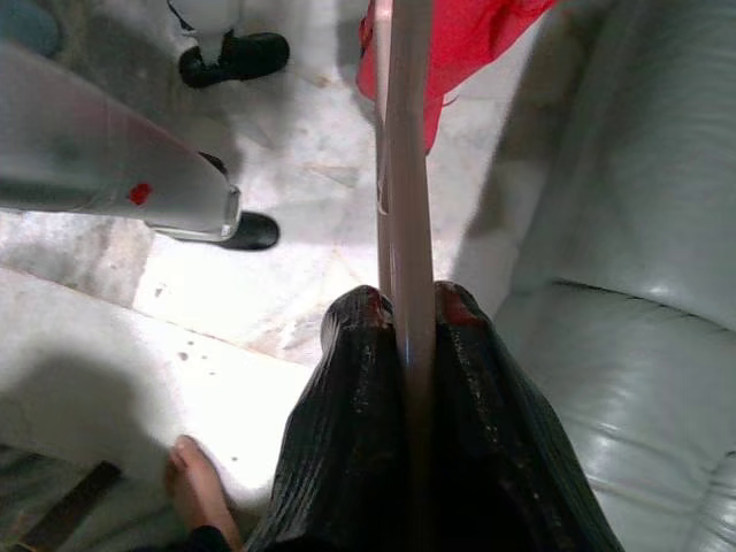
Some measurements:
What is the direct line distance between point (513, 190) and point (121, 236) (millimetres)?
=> Around 687 millimetres
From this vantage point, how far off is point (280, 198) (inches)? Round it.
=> Around 31 inches
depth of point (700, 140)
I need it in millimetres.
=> Around 472 millimetres
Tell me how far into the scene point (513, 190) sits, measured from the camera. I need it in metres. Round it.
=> Around 0.85 metres
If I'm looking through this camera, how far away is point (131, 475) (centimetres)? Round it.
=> Around 78 centimetres
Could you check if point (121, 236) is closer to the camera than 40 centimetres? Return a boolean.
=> False
